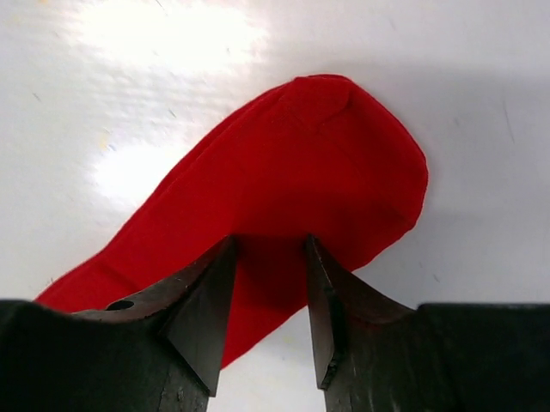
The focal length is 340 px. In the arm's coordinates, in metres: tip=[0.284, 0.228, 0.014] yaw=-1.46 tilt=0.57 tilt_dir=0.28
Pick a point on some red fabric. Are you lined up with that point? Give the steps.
Red fabric: pixel (292, 162)
Where the gripper would land: (270, 246)
Error right in the image ≈ 0.010 m
Error up in the image ≈ 0.039 m
Image right, in the arm's axes = (cos(yaw), sin(yaw)) = (cos(-1.46), sin(-1.46)) = (0.111, -0.994)
Image up, in the arm's axes = (-sin(yaw), cos(yaw)) = (0.994, 0.111)
Move = error right × image right + error up × image up = 0.010 × (0.111, -0.994) + 0.039 × (0.994, 0.111) = (0.040, -0.006) m
Goal = tip + move = (0.284, 0.228) + (0.040, -0.006) = (0.324, 0.222) m
Distance to move = √(0.040² + (-0.006)²) = 0.040 m
Lined up (within 0.02 m)? 0.040 ≥ 0.02, so no
